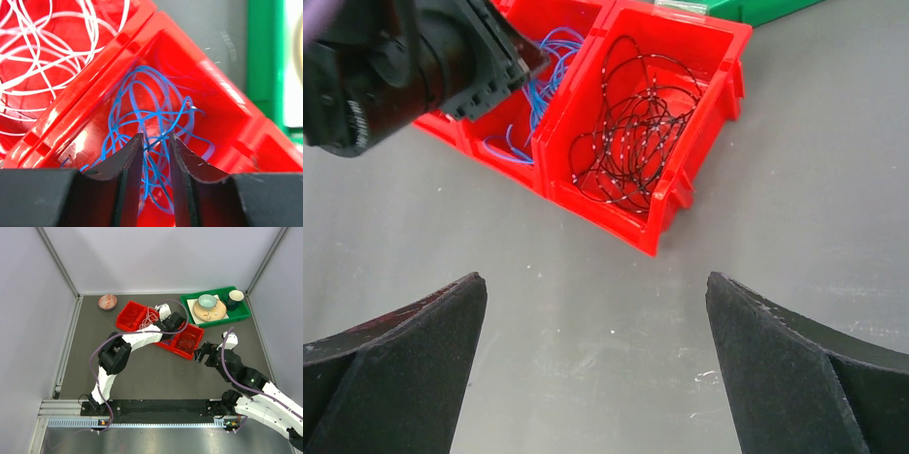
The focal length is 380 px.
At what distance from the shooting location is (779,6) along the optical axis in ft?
1.07

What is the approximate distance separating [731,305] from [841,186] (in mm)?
235

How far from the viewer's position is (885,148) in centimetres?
29.0

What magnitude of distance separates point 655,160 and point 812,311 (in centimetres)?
18.1

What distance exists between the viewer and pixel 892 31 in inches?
12.01

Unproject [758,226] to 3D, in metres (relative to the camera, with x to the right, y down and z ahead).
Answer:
(0.126, 0.000, 0.314)

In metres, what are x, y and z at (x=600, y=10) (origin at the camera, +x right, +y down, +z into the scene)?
(-0.005, -0.186, 0.324)

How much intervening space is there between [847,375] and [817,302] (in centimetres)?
25.3

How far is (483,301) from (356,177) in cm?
50.9

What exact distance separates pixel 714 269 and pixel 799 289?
6.6cm

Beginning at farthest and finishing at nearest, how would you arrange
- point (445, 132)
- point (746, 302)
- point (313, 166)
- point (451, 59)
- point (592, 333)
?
point (313, 166)
point (445, 132)
point (592, 333)
point (451, 59)
point (746, 302)

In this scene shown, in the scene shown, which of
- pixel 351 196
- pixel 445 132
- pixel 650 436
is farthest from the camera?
pixel 351 196

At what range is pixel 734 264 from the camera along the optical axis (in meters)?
0.32

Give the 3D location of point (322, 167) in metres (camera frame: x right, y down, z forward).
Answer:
(-0.433, -0.090, 0.574)

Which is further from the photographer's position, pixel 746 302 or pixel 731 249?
pixel 731 249

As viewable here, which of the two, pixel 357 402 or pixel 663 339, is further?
pixel 663 339

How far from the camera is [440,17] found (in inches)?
9.49

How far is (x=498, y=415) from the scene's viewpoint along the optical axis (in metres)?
0.37

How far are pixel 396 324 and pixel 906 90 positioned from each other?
37.1cm

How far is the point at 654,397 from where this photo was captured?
31.6 centimetres

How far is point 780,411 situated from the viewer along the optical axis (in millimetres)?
88

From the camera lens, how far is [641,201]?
353 millimetres

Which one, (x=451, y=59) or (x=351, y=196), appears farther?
(x=351, y=196)
